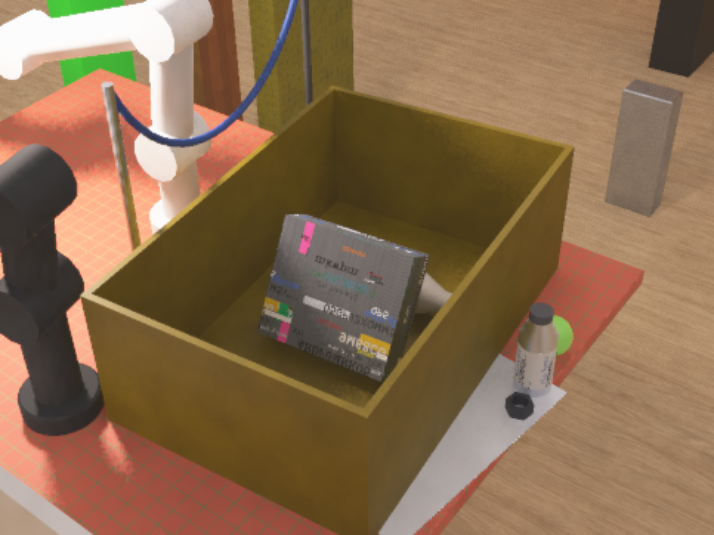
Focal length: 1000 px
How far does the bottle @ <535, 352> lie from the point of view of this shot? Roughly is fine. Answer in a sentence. In camera coordinates, the bottle @ <535, 352> has a depth of 4 feet.
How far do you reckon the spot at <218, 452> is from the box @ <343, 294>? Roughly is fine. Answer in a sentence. The real-world distance between the spot at <218, 452> and the box @ <343, 294> is approximately 1 foot.
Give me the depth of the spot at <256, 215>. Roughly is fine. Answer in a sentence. The depth of the spot at <256, 215> is 5 feet.
